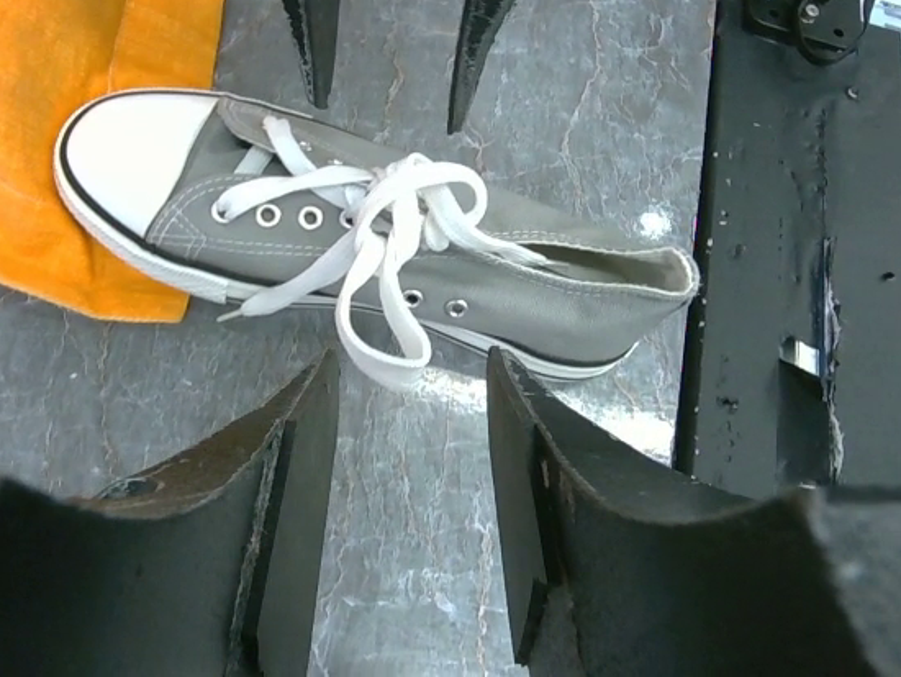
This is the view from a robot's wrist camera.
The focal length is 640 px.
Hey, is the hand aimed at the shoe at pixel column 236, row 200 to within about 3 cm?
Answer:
no
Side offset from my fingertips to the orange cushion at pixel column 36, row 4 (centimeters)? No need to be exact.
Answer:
left 14 cm
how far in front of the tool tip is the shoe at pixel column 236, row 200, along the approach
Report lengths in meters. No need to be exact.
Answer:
around 0.09 m
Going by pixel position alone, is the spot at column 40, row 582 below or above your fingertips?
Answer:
below
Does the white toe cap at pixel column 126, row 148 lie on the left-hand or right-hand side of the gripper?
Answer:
left
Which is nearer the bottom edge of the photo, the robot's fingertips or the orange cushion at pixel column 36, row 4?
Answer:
the robot's fingertips
